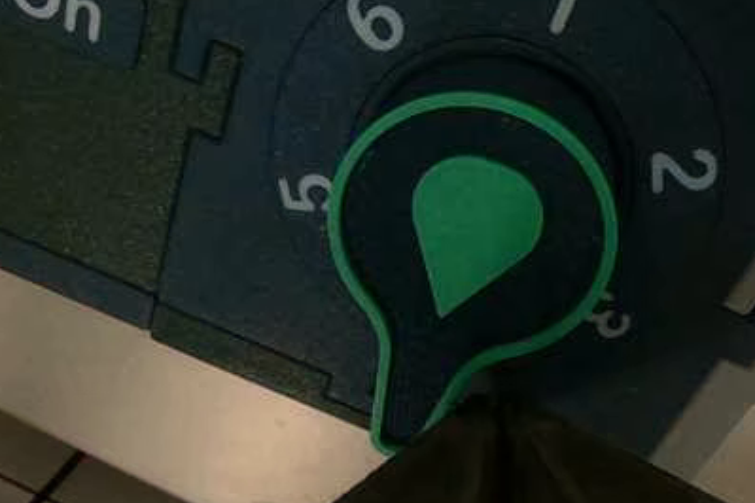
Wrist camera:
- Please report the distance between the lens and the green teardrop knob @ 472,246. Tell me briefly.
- Looks like 4.5 in.
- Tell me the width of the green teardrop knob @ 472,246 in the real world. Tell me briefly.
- It measures about 1.6 in.
